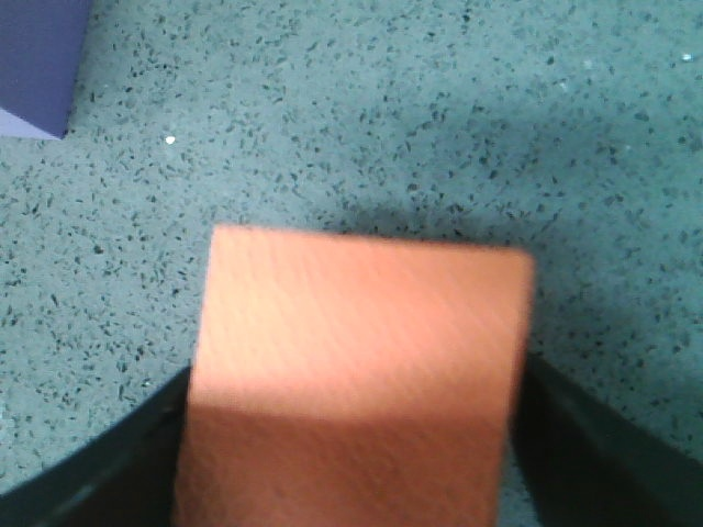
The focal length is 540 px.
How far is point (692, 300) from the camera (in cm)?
14.5
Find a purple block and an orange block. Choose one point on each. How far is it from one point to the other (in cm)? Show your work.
Purple block: pixel (42, 32), depth ≈ 16.9 cm
Orange block: pixel (357, 368), depth ≈ 9.6 cm
Gap in the image plane ≈ 13.1 cm
Depth gap = 16.9 − 9.6 = 7.3 cm
Distance = √(gap in the image plane² + depth gap²) = √(13.1² + 7.3²) = 15.0 cm
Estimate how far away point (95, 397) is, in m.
0.168
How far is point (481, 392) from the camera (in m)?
0.092
